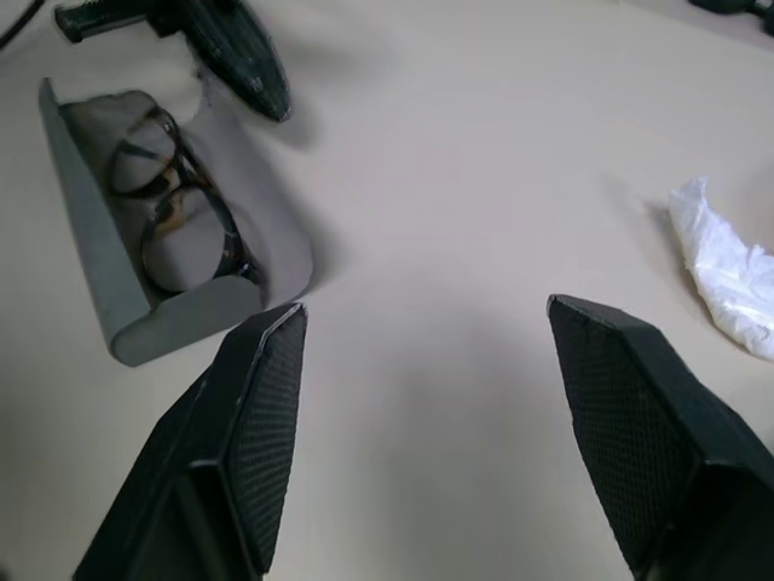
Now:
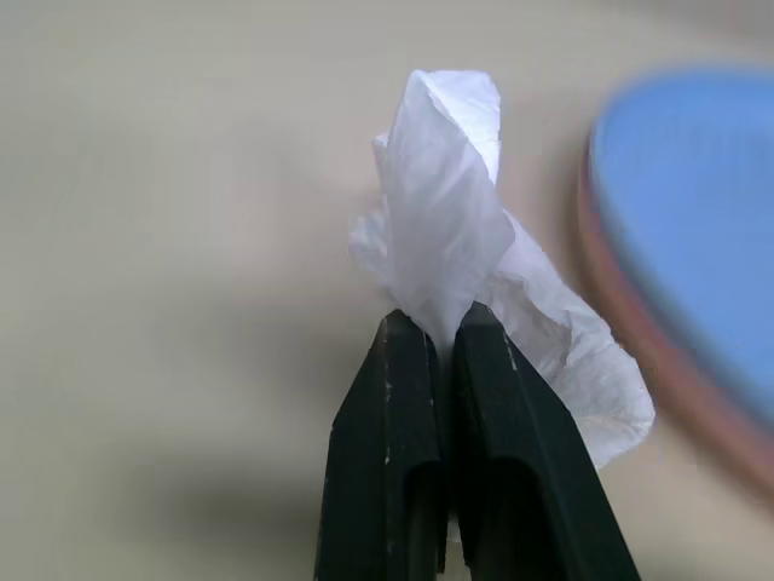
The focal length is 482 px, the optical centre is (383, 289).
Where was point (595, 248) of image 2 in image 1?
out of view
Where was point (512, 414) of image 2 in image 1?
on the gripper
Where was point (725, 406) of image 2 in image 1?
out of view
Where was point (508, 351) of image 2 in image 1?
on the gripper
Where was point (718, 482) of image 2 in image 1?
out of view
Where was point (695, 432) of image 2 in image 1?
out of view
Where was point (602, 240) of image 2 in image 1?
out of view
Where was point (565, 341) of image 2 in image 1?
out of view
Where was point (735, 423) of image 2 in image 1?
out of view
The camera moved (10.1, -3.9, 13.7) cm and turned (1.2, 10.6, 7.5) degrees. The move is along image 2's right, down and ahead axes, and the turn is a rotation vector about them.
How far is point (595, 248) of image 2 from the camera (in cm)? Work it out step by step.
In image 1: out of view, so can't triangulate
Estimated depth ≈ 13.7 cm
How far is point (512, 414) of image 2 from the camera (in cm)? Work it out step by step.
In image 1: it moves with the camera, so can't triangulate
Estimated depth ≈ 6.2 cm
